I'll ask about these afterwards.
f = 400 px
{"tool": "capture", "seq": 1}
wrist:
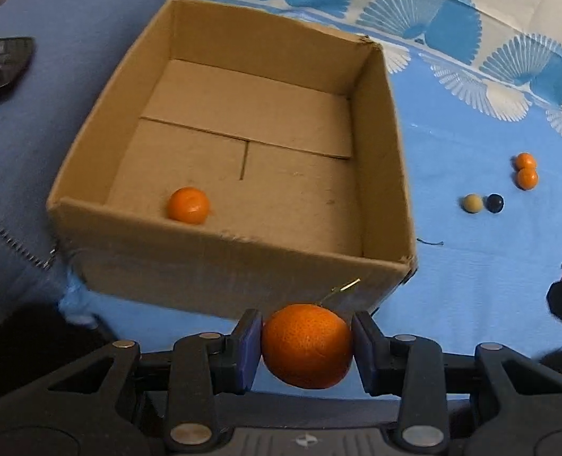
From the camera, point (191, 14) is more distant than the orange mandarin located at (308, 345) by 32.2 centimeters.
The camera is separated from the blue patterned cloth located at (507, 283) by 45.1 centimeters.
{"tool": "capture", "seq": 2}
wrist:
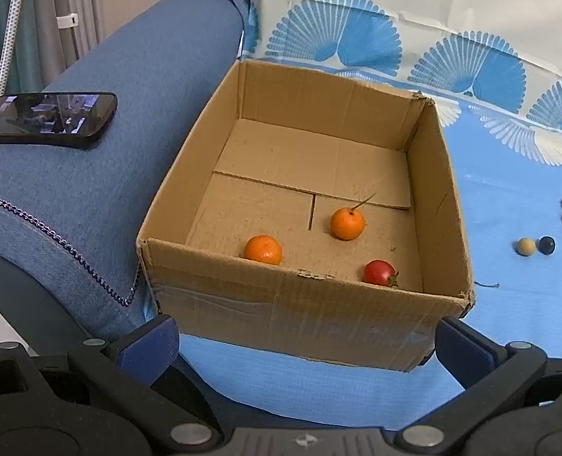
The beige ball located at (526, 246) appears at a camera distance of 48.5 centimeters.
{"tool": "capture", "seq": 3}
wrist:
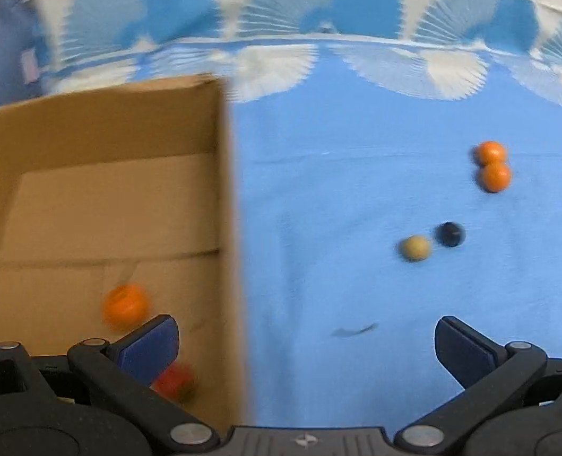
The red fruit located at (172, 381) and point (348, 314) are 17.1 centimeters apart.
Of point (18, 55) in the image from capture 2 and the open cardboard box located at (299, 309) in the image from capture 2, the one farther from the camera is point (18, 55) in the image from capture 2.
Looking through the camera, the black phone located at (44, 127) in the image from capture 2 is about 31.8 centimeters away.
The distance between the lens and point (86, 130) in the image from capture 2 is 32.2 centimeters.
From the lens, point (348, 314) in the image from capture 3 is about 35.6 centimeters away.
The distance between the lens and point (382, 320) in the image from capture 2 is 31.6 centimeters.
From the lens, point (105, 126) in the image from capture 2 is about 33.6 centimeters away.
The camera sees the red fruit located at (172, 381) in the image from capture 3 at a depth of 26.9 centimeters.
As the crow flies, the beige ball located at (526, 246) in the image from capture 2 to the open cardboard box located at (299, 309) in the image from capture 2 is 37.3 centimeters.
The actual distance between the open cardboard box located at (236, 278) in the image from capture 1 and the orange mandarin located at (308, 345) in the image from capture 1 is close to 18.2 centimeters.
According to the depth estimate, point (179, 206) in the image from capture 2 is 38.8 centimeters from the camera.
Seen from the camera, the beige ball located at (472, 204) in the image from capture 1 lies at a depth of 49.8 centimeters.
